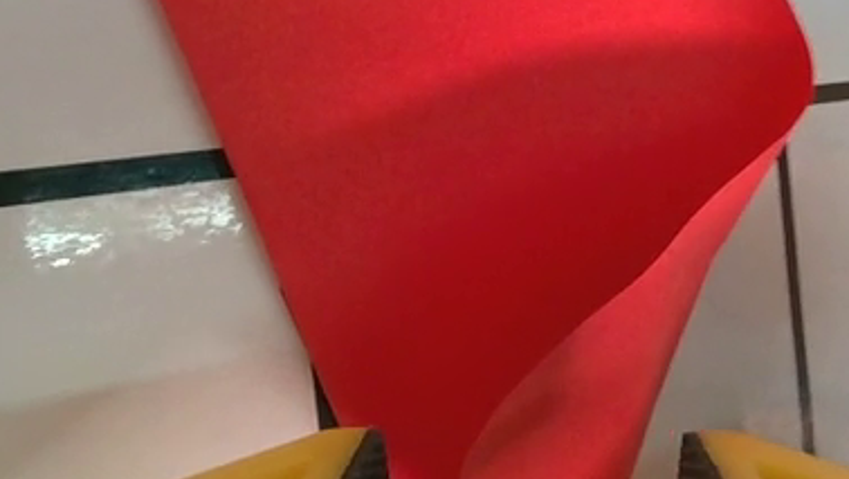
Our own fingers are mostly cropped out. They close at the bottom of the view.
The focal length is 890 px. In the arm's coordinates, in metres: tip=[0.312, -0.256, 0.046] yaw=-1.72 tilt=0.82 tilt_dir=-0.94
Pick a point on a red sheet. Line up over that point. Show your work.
Red sheet: at (459, 52)
Where the gripper would land: (374, 410)
Offset right in the picture ~ 0.013 m
Offset up in the picture ~ 0.050 m
Picture right, in the arm's axes = (cos(yaw), sin(yaw)) = (cos(-1.72), sin(-1.72)) = (-0.149, -0.989)
Picture up, in the arm's axes = (-sin(yaw), cos(yaw)) = (0.989, -0.149)
Move = offset right * picture right + offset up * picture up = 0.013 * (-0.149, -0.989) + 0.050 * (0.989, -0.149) = (0.048, -0.020) m
Target = tip + move = (0.312, -0.256) + (0.048, -0.020) = (0.360, -0.276) m
Length of the move = sqrt(0.048**2 + (-0.020)**2) = 0.052 m
Lined up to begin with (within 0.02 m)? 0.052 >= 0.02, so no
